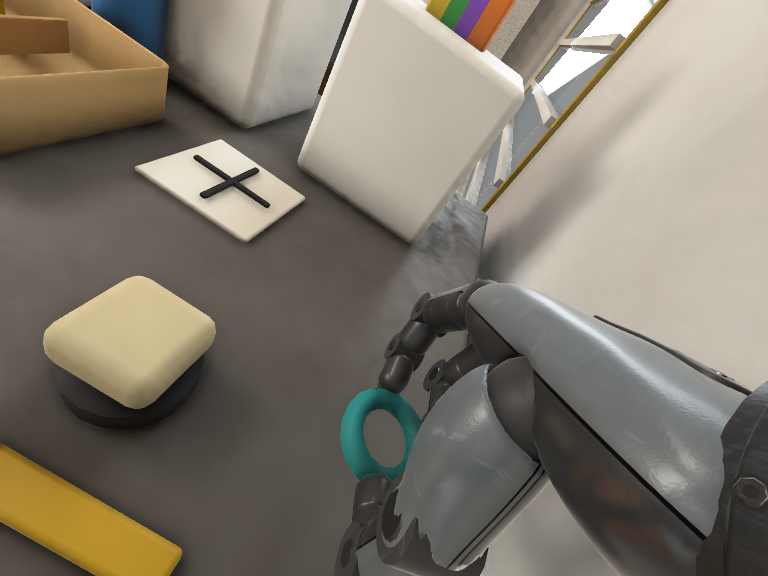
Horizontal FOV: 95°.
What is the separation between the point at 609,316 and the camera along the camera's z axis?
23.3cm

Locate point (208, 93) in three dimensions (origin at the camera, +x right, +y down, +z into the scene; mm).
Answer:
(-182, -202, 365)

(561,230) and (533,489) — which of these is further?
(561,230)

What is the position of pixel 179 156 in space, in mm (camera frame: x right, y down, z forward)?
(-173, -111, 297)

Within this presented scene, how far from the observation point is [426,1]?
5.899 feet

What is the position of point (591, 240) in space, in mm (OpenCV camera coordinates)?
(184, -42, 312)

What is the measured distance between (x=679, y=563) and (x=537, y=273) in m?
0.348

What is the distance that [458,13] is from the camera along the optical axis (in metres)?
0.315

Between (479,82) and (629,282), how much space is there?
0.193 meters

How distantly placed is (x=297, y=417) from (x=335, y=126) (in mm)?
271

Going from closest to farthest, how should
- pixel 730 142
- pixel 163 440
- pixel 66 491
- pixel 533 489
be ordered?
pixel 533 489, pixel 66 491, pixel 163 440, pixel 730 142

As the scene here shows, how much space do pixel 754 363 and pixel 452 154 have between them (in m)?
0.254

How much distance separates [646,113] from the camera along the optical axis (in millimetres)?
368

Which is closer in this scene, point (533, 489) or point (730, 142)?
point (533, 489)

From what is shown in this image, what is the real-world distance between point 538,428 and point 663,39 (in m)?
0.614

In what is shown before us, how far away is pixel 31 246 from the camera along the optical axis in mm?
197

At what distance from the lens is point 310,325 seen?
0.843ft

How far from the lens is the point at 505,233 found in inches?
21.96

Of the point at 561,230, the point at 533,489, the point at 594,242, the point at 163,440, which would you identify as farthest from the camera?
the point at 561,230

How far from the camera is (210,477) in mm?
169

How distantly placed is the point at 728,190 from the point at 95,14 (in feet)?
1.574

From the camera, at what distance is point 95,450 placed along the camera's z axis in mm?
155

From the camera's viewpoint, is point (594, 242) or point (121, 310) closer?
point (121, 310)
